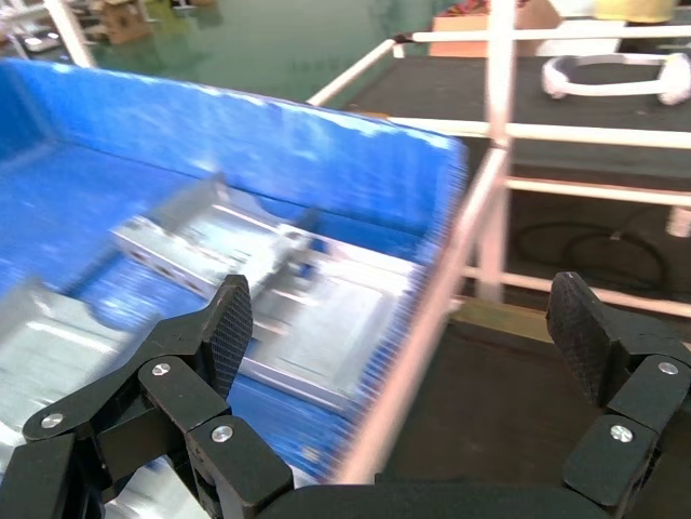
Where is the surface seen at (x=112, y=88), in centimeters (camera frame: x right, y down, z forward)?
(-22.1, -16.3, 45.9)

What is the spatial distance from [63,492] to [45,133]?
0.554 m

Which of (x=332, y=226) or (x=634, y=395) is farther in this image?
(x=332, y=226)

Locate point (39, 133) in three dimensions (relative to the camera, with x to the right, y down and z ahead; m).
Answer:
(-0.329, -0.136, 0.523)

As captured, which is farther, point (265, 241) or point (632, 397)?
point (265, 241)

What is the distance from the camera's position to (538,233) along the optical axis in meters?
1.290

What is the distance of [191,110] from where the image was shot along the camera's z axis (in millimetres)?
430

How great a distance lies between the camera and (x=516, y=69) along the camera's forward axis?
1.257 m

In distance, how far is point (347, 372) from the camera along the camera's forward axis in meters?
0.281

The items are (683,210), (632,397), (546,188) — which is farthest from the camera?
(683,210)

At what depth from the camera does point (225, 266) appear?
1.071 feet

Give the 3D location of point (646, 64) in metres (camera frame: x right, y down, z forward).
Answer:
(0.727, -0.472, 1.092)

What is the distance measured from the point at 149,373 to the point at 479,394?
441 mm

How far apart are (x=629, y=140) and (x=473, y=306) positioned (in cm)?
48.7

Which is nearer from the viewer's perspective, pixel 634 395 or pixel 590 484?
pixel 590 484

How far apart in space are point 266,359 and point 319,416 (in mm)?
49

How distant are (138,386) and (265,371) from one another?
17.6 centimetres

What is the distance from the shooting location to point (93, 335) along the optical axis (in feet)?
1.043

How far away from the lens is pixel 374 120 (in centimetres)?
34.2

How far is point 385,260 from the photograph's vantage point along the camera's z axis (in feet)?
1.065

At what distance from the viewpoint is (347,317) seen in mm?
312

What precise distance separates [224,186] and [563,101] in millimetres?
921

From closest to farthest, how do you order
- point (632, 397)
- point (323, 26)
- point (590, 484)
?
1. point (590, 484)
2. point (632, 397)
3. point (323, 26)
